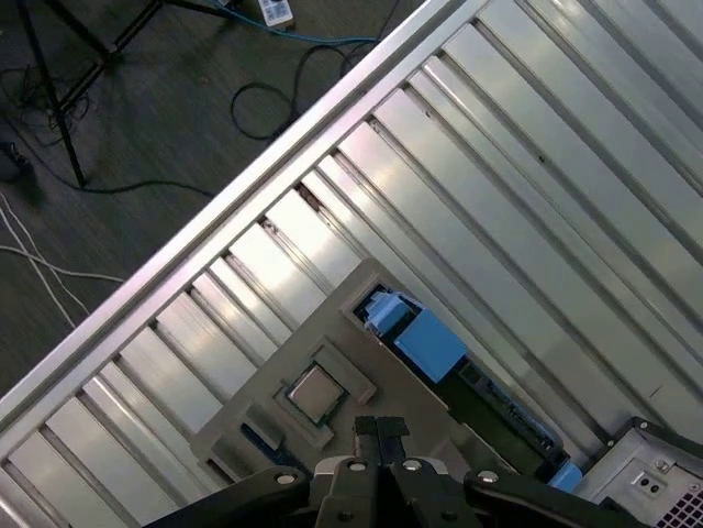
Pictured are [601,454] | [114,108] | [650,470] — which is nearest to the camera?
[650,470]

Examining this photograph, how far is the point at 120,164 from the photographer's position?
1.184 meters

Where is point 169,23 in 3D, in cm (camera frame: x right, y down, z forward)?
(-49.5, -67.7, 119.3)

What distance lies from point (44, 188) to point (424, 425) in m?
1.272

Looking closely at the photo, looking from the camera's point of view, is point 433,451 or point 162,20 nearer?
point 433,451

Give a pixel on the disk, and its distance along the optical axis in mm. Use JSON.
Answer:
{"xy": [483, 394], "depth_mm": 193}

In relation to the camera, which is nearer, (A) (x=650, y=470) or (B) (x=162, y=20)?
(A) (x=650, y=470)

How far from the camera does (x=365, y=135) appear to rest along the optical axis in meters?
0.354

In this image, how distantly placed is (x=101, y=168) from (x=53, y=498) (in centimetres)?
105.4

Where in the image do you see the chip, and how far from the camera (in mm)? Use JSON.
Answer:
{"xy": [316, 394], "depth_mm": 328}

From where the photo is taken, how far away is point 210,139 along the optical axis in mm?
1191

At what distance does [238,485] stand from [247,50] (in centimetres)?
130.1

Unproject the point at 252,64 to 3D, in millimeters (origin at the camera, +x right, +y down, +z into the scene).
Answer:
(-267, -565, 1198)

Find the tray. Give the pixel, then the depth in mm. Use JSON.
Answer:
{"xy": [247, 413], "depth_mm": 319}

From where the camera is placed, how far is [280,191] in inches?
13.82

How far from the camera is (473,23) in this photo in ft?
1.186

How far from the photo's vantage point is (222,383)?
34.6cm

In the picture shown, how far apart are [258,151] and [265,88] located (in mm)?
176

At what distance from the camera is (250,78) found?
1.197 meters

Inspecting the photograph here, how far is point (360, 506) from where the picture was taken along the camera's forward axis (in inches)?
3.68
